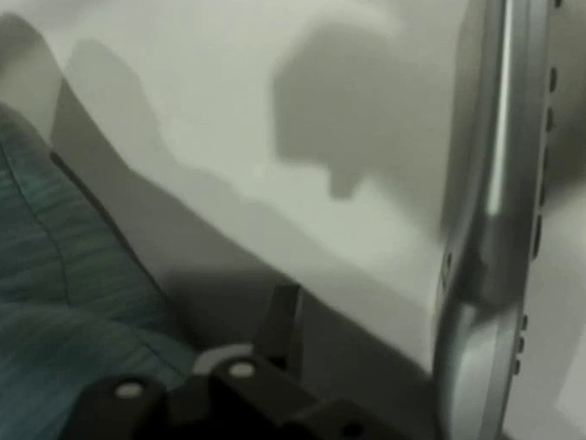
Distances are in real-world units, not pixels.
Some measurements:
dist point (499, 290) to point (571, 115):
6.6 cm
point-to-point distance point (8, 42)–point (248, 245):
10.7 cm
camera proximity point (516, 195) vs point (280, 23):
point (516, 195)
distance between point (280, 23) and point (318, 51):
1.5 cm
more distant of point (248, 245) / point (499, 290):
point (248, 245)
point (571, 115) distance from lens:
18.8 cm
